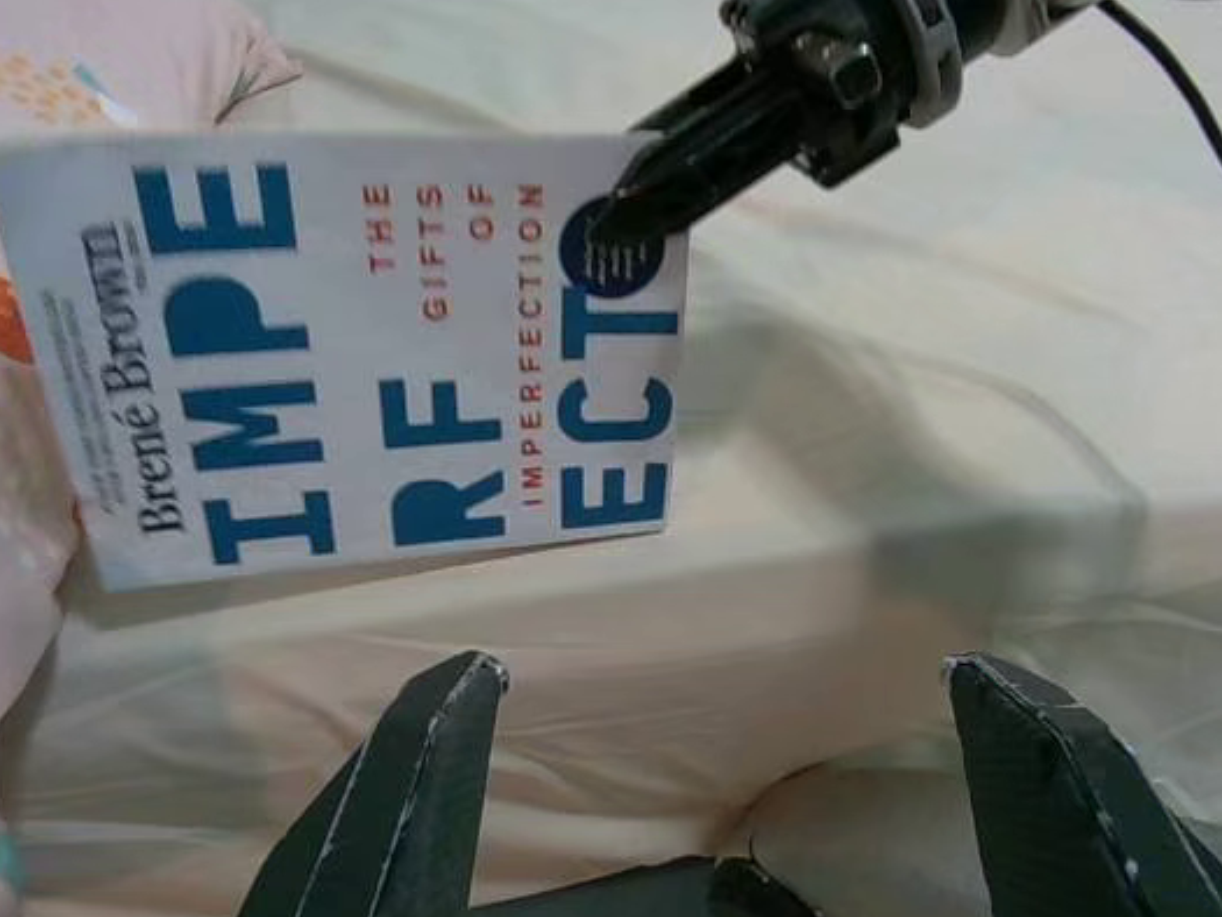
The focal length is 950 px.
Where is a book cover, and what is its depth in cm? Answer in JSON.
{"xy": [364, 354], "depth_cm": 27.9}
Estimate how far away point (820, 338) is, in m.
0.433
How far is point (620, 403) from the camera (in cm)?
31.4
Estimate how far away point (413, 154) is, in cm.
25.8
